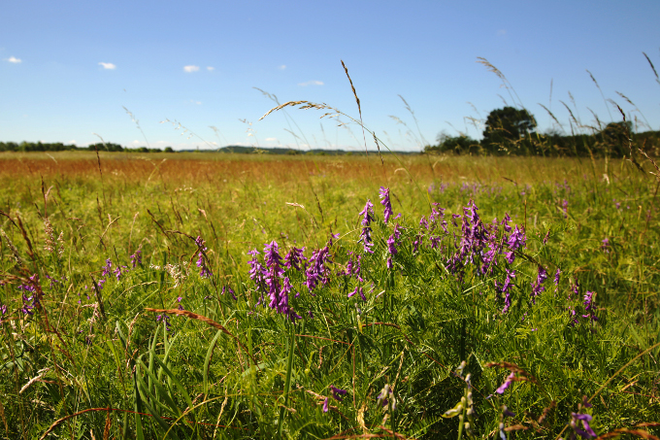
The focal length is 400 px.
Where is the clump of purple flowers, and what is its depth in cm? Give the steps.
Position in the image: (272, 280)
Opposite edges: (264, 245), (291, 320)
Span in pixels = √((291 − 264)² + (320 − 245)²) = 80 px
True span ≈ 10.2 cm
Depth = focal length × true span ÷ span in pixels = 400 × 10.2 ÷ 80 = 51.0 cm
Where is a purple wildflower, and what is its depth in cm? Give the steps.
Position in the image: (367, 226)
Opposite edges: (366, 252), (368, 199)
Span in pixels = √((368 − 366)² + (252 − 199)²) = 53 px
True span ≈ 7.3 cm
Depth = focal length × true span ÷ span in pixels = 400 × 7.3 ÷ 53 = 55.1 cm
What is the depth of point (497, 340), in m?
0.488
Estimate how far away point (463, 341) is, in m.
0.495
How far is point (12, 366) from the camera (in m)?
0.541
